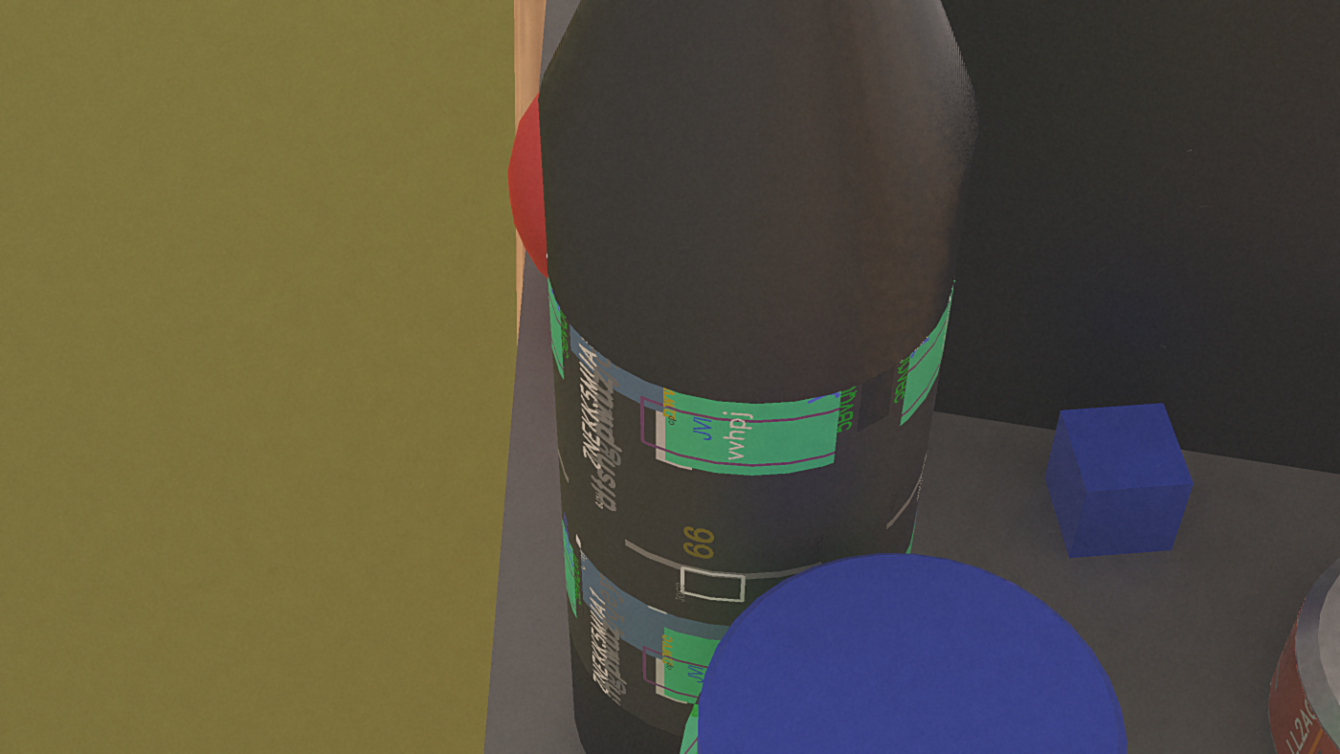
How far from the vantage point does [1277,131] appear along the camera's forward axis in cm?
43.3

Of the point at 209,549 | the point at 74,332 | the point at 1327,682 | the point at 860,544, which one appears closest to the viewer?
the point at 860,544

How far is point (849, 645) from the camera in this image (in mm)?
339

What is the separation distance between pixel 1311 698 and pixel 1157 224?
119 millimetres

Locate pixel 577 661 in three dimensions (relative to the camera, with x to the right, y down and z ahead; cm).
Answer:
(-2.1, 6.4, 42.5)

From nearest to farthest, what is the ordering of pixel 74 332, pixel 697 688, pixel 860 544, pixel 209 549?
pixel 860 544
pixel 697 688
pixel 209 549
pixel 74 332

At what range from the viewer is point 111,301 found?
5.418 ft

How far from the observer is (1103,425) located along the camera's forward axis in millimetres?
485

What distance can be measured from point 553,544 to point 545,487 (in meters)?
0.020

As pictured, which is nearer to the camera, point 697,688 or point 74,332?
point 697,688

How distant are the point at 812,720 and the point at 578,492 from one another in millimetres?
72

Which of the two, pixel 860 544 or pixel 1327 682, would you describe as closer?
pixel 860 544

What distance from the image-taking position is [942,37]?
1.002 ft

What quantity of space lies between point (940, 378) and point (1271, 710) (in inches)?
4.89

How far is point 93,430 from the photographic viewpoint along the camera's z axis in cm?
154.9

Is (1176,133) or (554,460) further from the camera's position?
(554,460)

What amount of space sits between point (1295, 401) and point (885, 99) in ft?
0.800

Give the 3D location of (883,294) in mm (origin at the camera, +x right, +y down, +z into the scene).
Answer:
(36, -14, 314)

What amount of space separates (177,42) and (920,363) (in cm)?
169.2

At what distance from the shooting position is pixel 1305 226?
0.451 m

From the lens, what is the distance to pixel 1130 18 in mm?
419

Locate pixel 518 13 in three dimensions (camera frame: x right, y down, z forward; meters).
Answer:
(-0.053, -0.126, 0.650)

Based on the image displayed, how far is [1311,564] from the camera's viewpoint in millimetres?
489
